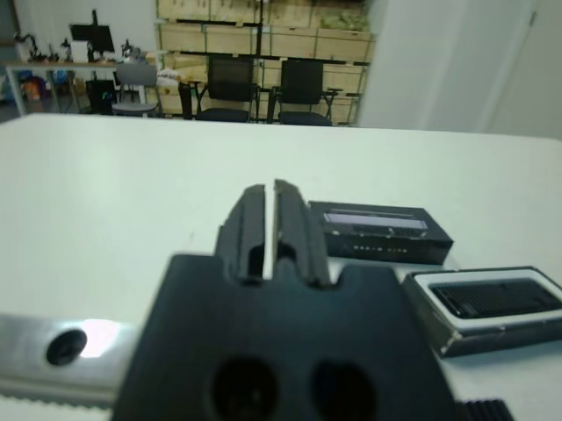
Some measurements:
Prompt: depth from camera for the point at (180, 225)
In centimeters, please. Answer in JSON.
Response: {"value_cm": 24.8}

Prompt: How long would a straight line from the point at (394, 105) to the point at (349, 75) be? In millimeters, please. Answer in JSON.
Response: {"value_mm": 556}

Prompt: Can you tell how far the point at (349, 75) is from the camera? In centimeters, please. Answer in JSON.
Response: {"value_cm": 265.6}

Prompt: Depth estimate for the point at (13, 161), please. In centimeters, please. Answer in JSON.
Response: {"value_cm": 36.6}

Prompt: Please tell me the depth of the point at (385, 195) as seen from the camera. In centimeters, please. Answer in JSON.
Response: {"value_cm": 32.6}

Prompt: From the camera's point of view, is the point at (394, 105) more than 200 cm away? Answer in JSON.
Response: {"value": true}

